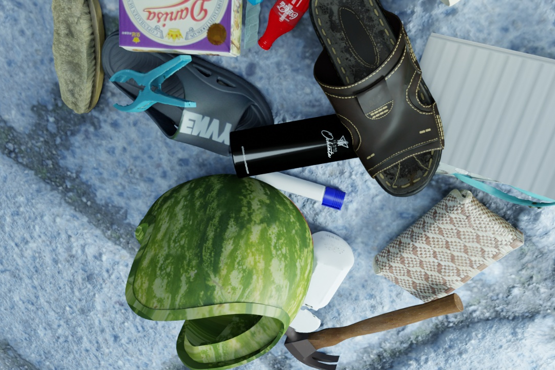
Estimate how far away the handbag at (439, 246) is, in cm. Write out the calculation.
Opposite edges: (401, 288), (492, 211)
Real span parallel to the image plane ≈ 17.1 cm
Span in the image = √((492 − 401)² + (288 − 211)²) = 119 px
Focal length ≈ 470 px
Distance = focal length × real span / span in the image = 470 × 17.1 / 119 = 67.5 cm
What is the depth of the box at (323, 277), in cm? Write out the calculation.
Opposite edges: (333, 233), (309, 332)
Real span parallel to the image plane ≈ 15.7 cm
Span in the image = √((333 − 309)² + (332 − 233)²) = 102 px
Distance = focal length × real span / span in the image = 470 × 15.7 / 102 = 72.3 cm
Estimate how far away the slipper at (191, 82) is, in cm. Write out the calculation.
Opposite edges: (103, 68), (273, 122)
Real span parallel to the image plane ≈ 23.8 cm
Span in the image = √((273 − 103)² + (122 − 68)²) = 178 px
Distance = focal length × real span / span in the image = 470 × 23.8 / 178 = 62.8 cm
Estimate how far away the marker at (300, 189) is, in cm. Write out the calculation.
Opposite edges: (254, 176), (343, 201)
Real span parallel to the image plane ≈ 13.5 cm
Span in the image = √((343 − 254)² + (201 − 176)²) = 92 px
Distance = focal length × real span / span in the image = 470 × 13.5 / 92 = 69.0 cm
